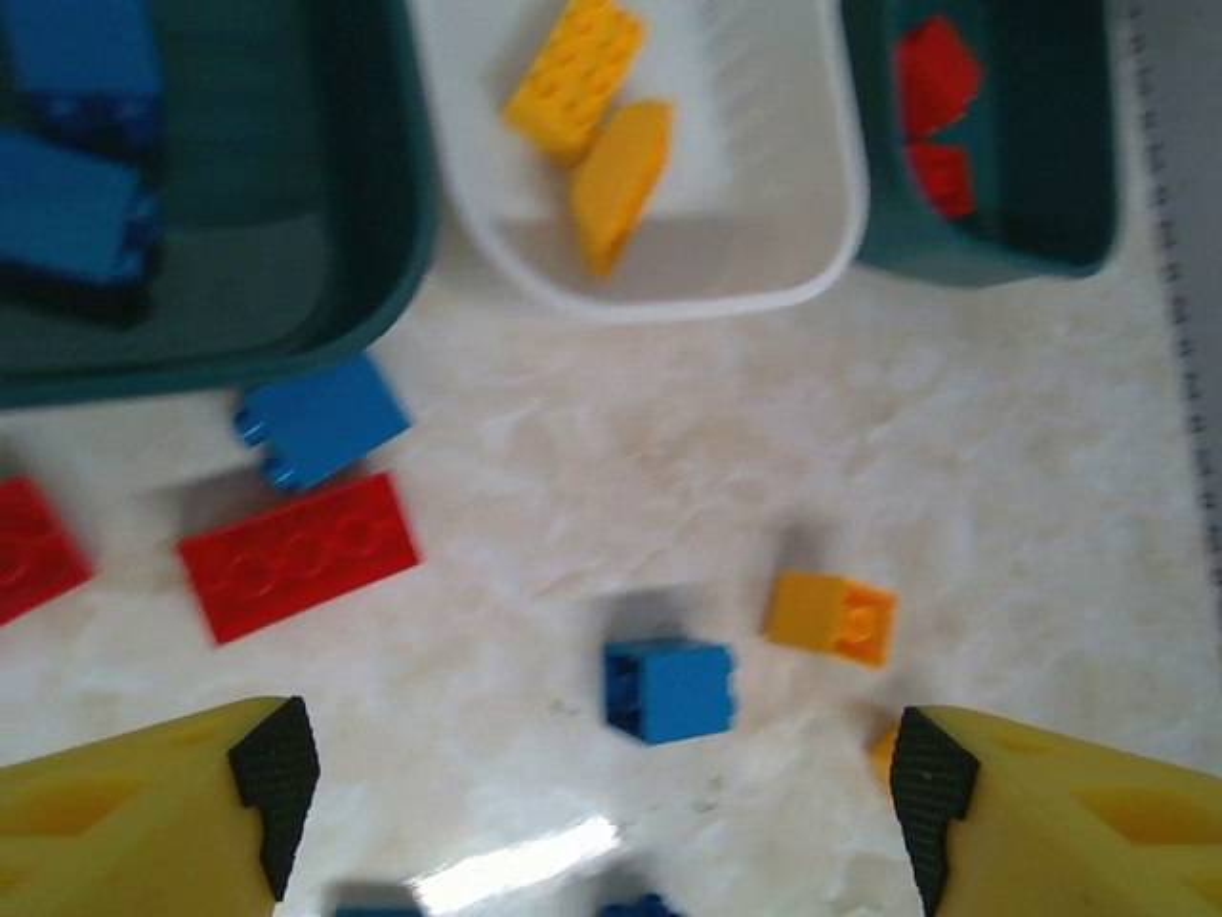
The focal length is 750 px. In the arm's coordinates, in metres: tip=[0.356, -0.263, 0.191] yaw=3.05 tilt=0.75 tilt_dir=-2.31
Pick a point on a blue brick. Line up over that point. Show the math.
Blue brick: at (669, 688)
Going straight down, the gripper lands at: (339, 622)
Gap right in the image ≈ 0.108 m
Gap up in the image ≈ -0.024 m
Image right, in the arm's axes = (cos(yaw), sin(yaw)) = (cos(3.05), sin(3.05)) = (-0.996, 0.091)
Image up, in the arm's axes = (-sin(yaw), cos(yaw)) = (-0.091, -0.996)
Move = gap right × image right + gap up × image up = 0.108 × (-0.996, 0.091) + (-0.024) × (-0.091, -0.996) = (-0.105, 0.034) m
Target = tip + move = (0.356, -0.263) + (-0.105, 0.034) = (0.251, -0.229) m
Length of the move = √((-0.105)² + 0.034²) = 0.110 m
Lined up to begin with (within 0.02 m)? 0.110 ≥ 0.02, so no
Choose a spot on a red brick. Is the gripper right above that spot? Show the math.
Red brick: at (298, 554)
Going straight down, the gripper lands at: (339, 622)
Gap right in the image ≈ -0.016 m
Gap up in the image ≈ 0.022 m
Image right, in the arm's axes = (cos(yaw), sin(yaw)) = (cos(3.05), sin(3.05)) = (-0.996, 0.091)
Image up, in the arm's axes = (-sin(yaw), cos(yaw)) = (-0.091, -0.996)
Move = gap right × image right + gap up × image up = -0.016 × (-0.996, 0.091) + 0.022 × (-0.091, -0.996) = (0.014, -0.023) m
Target = tip + move = (0.356, -0.263) + (0.014, -0.023) = (0.370, -0.286) m
Length of the move = √(0.014² + (-0.023)²) = 0.027 m
Lined up (within 0.02 m)? 0.027 ≥ 0.02, so no
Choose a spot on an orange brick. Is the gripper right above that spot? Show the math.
Orange brick: at (833, 618)
Going straight down, the gripper lands at: (339, 622)
Gap right in the image ≈ 0.178 m
Gap up in the image ≈ -0.001 m
Image right, in the arm's axes = (cos(yaw), sin(yaw)) = (cos(3.05), sin(3.05)) = (-0.996, 0.091)
Image up, in the arm's axes = (-sin(yaw), cos(yaw)) = (-0.091, -0.996)
Move = gap right × image right + gap up × image up = 0.178 × (-0.996, 0.091) + (-0.001) × (-0.091, -0.996) = (-0.177, 0.017) m
Target = tip + move = (0.356, -0.263) + (-0.177, 0.017) = (0.179, -0.246) m
Length of the move = √((-0.177)² + 0.017²) = 0.178 m
Lined up (within 0.02 m)? 0.178 ≥ 0.02, so no
